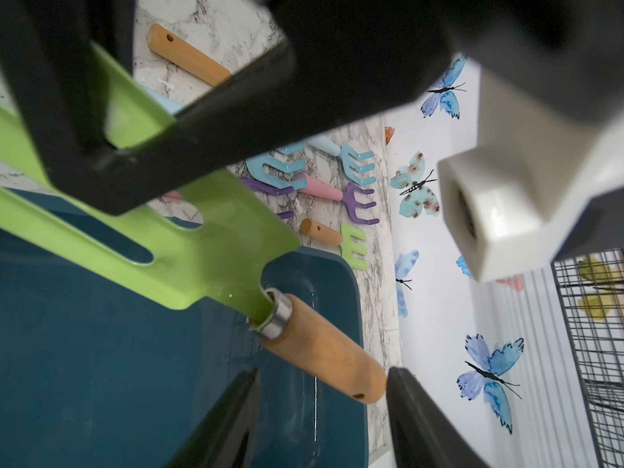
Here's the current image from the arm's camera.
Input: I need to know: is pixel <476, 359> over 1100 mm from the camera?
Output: no
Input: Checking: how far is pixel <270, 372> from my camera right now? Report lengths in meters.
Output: 0.290
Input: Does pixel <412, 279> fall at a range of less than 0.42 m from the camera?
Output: no
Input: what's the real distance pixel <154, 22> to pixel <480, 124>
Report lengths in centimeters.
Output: 32.6
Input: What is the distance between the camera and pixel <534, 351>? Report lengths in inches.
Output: 16.5
